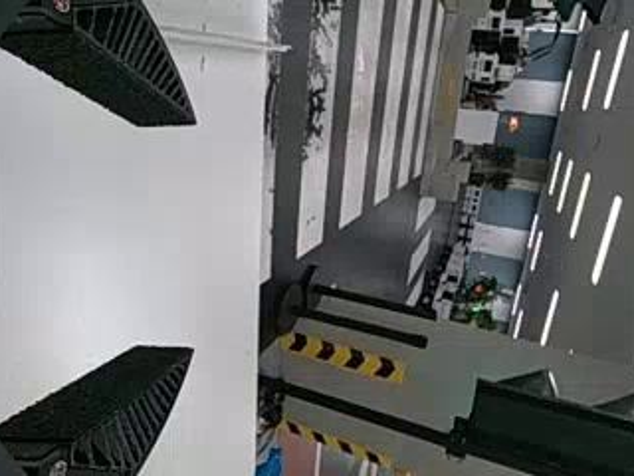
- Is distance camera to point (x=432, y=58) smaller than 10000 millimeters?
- yep
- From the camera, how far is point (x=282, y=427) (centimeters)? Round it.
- about 291 centimeters
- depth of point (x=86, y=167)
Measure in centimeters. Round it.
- about 39 centimeters
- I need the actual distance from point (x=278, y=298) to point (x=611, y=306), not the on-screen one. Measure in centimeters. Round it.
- about 439 centimeters
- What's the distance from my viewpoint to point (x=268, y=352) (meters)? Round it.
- about 2.62 meters
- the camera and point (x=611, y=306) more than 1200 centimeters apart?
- nope
